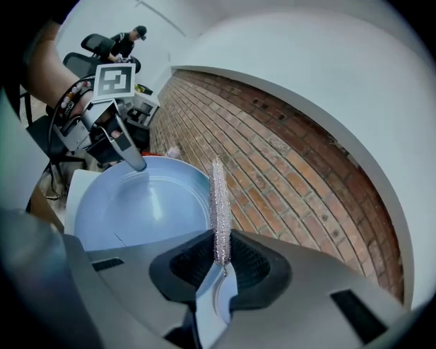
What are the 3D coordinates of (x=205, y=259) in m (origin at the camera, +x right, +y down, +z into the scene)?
(-0.012, 0.079, 0.084)

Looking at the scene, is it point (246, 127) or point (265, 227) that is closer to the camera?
point (265, 227)

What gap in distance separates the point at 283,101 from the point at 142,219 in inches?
27.99

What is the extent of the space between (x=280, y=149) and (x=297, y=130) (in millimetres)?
118

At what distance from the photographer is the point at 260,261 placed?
58 millimetres

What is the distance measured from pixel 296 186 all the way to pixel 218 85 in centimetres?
92.0

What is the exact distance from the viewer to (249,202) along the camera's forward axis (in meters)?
0.47

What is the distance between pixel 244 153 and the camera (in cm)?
51.7

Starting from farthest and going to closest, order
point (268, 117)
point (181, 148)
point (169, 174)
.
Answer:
point (181, 148), point (268, 117), point (169, 174)

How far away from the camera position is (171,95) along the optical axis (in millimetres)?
1288

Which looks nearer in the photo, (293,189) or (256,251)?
(256,251)

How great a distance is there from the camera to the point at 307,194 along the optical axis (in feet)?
1.11

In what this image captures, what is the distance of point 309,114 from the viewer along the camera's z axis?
314 mm

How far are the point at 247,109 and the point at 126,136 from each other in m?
0.61

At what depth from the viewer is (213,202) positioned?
0.11 meters

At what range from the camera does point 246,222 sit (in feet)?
1.50

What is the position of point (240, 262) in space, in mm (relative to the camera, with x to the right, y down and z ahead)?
(19, 79, 79)
